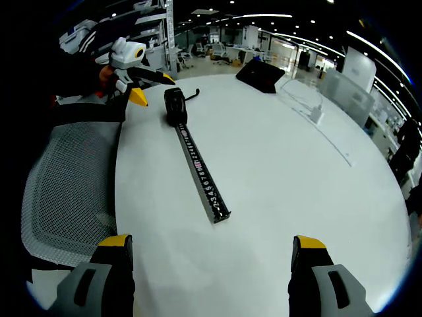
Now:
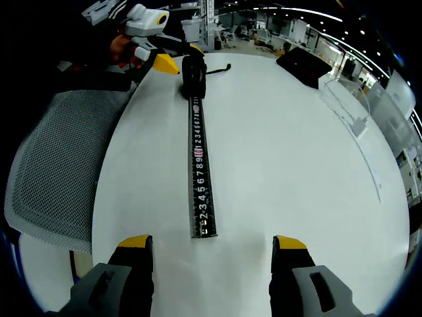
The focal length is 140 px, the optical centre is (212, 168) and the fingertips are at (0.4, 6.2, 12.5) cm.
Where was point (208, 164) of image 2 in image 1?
[207, 171]
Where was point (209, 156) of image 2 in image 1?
[207, 166]
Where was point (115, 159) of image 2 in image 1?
[125, 182]
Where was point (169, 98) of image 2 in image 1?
[157, 127]
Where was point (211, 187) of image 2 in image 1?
[216, 185]
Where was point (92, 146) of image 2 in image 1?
[97, 173]
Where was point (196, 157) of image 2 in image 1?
[197, 168]
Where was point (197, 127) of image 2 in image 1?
[190, 147]
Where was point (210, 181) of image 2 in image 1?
[213, 181]
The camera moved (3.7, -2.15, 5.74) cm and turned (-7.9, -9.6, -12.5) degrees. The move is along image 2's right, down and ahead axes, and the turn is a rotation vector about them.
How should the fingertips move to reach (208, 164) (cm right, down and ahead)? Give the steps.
Same point in image 1: (207, 171)
Lens distortion: small
With the camera's turn undone = (207, 171) rotated by (7.9, 9.6, 12.5) degrees = (232, 153)
Shift in x = 232 - 208 = 24 px
Pixels from centre = 232 - 212 = 20 px
Depth = (focal length * move right - pixels from centre * move ahead) / shift = (140 * 3.7 - 20 * 5.74) / 24 = (518 - 114.8) / 24 = 403.2 / 24 = 16.8 cm
Right of the camera = (x - centre x) * depth / focal length = (208 - 212) * 16.8 / 140 = -0.5 cm
Down from the camera = (y - centre y) * depth / focal length = (164 - 168) * 16.8 / 140 = -0.5 cm
From the fingertips = (right, down, depth) - fingertips = (-0.5, -0.5, 16.8) - (0.4, 6.2, 12.5) = (-0.9, -6.7, 4.3) cm
Between the fingers? no
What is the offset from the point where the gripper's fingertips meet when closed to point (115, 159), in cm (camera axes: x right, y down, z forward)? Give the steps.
Same point in image 1: (125, 182)
Lens distortion: too large to triangulate
Estimated depth: about 18.6 cm
Right of the camera: about -15.7 cm
Down from the camera: about -1.4 cm
From the fingertips = (right, down, depth) - fingertips = (-15.7, -1.4, 18.6) - (0.4, 6.2, 12.5) = (-16.1, -7.6, 6.1) cm
Between the fingers? no
